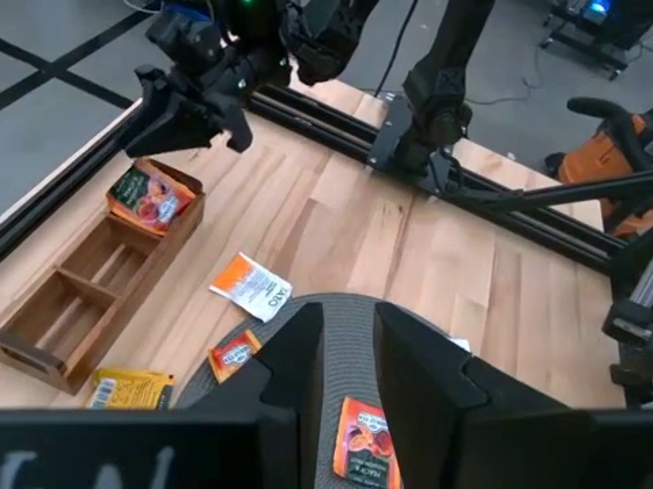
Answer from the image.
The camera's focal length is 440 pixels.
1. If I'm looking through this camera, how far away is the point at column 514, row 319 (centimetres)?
58.7 cm
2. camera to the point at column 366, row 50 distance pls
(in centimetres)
259.1 cm
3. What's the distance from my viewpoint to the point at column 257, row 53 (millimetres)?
464 mm
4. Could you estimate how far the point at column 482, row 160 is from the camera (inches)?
30.6 in
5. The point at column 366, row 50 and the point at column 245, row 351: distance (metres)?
2.506 m
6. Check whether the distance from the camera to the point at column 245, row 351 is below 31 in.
yep
